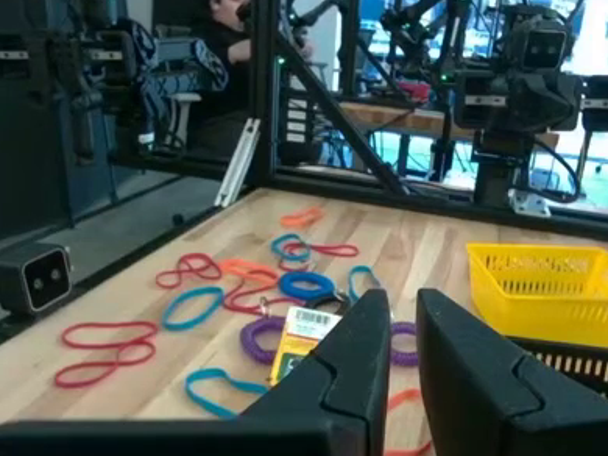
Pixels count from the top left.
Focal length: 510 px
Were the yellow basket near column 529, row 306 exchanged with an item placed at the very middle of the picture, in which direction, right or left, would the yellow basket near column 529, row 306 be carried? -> left
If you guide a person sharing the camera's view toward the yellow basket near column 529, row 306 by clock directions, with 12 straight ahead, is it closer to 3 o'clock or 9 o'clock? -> 3 o'clock
